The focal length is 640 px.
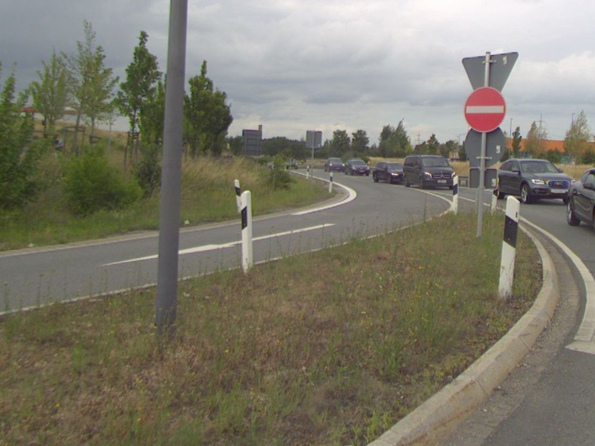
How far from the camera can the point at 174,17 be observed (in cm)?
454

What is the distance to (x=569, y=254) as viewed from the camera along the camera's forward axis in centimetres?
964

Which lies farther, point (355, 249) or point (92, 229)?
point (92, 229)

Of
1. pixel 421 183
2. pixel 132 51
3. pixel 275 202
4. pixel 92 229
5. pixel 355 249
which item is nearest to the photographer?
pixel 355 249

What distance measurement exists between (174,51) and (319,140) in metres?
27.4

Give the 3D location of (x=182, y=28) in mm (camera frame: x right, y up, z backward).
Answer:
(-835, 1364, -4580)

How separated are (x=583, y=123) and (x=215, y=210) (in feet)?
181

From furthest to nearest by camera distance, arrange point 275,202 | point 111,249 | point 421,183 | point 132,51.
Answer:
point 421,183, point 132,51, point 275,202, point 111,249

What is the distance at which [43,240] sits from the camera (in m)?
13.4

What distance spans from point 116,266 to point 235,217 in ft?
28.7

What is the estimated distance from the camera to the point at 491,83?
10391 millimetres

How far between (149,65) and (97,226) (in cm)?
1717

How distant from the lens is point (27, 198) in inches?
724

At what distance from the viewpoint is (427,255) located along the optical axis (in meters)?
8.03

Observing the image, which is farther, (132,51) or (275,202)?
(132,51)

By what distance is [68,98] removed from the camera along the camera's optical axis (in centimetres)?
2618

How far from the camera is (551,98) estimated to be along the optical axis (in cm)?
1015

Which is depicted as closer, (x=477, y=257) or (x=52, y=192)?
(x=477, y=257)

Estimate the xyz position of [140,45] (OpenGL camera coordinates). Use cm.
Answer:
(-748, 820, -3037)

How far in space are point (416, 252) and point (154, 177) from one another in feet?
46.1

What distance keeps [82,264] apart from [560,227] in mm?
9947

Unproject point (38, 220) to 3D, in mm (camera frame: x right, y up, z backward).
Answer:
(-5788, 89, -14739)

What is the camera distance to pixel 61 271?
9.10 m
